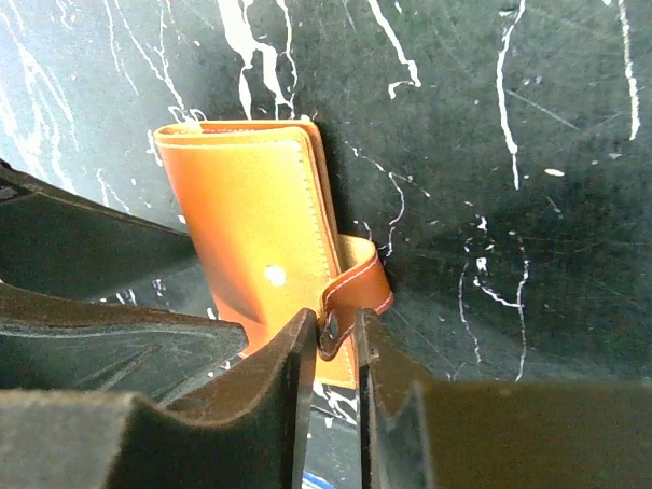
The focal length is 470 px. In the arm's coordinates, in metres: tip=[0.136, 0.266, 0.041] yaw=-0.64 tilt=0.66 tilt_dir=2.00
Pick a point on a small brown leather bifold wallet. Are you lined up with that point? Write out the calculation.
Small brown leather bifold wallet: at (247, 171)
Spot straight below the gripper: (352, 301)
Error right in the image ≈ -0.041 m
Error up in the image ≈ 0.037 m
Image right, in the arm's axes = (cos(yaw), sin(yaw)) = (cos(-0.64), sin(-0.64)) = (0.802, -0.597)
Image up, in the arm's axes = (-sin(yaw), cos(yaw)) = (0.597, 0.802)
Move = error right × image right + error up × image up = -0.041 × (0.802, -0.597) + 0.037 × (0.597, 0.802) = (-0.011, 0.054) m
New position = tip + move = (0.136, 0.266) + (-0.011, 0.054) = (0.125, 0.320) m
Length of the move = √((-0.011)² + 0.054²) = 0.055 m
Lined up (within 0.02 m)? 0.055 ≥ 0.02, so no
